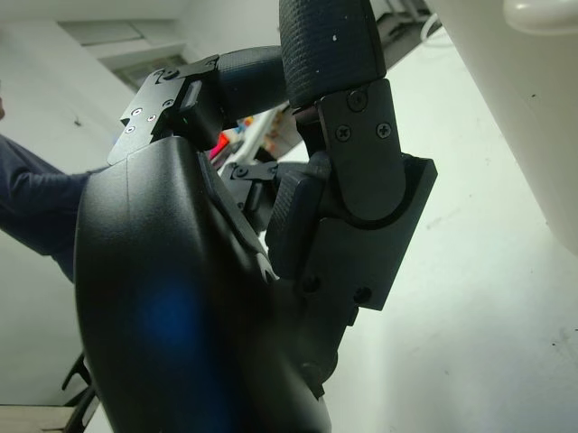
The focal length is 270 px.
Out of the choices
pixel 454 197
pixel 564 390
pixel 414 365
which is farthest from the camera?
pixel 454 197

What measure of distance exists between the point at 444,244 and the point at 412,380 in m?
0.093

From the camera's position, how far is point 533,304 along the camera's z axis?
5.23 inches

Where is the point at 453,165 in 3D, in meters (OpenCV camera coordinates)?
(0.152, -0.039, 0.237)

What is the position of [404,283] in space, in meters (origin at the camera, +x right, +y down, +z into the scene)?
(0.089, 0.054, 0.195)

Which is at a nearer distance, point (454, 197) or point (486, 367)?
point (486, 367)

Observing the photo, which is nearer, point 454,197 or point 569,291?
point 569,291

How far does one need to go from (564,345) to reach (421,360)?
0.066 metres

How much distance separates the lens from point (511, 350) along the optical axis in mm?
127

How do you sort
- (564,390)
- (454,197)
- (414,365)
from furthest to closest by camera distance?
(454,197) > (414,365) > (564,390)

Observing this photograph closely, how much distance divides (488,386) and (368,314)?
81 mm

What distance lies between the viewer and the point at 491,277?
0.511 ft

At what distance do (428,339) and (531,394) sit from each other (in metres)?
0.051

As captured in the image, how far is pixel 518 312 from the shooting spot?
0.135m

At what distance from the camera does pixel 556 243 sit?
0.143m

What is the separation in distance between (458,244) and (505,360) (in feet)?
0.251

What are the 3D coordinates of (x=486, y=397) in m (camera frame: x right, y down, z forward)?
(0.096, 0.088, 0.123)

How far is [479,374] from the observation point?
130 mm

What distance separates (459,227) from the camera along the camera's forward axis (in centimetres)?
19.2

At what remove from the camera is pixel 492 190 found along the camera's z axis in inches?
7.58

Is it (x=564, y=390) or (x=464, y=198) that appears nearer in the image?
(x=564, y=390)

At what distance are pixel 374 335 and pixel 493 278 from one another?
81 mm

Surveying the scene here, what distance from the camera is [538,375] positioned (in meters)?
0.114
